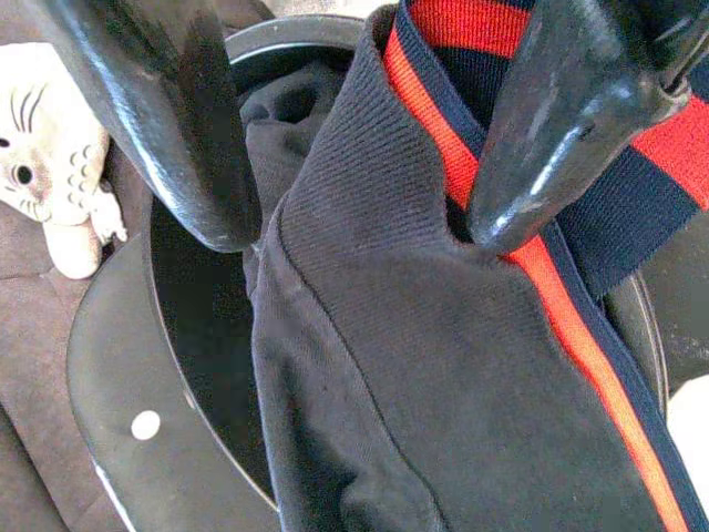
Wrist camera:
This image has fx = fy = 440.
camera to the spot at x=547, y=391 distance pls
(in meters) 0.119
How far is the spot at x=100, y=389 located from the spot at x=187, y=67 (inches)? 14.2
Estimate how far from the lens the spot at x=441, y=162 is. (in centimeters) 10.4
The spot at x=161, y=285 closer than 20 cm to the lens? No.
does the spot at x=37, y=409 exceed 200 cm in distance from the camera No.
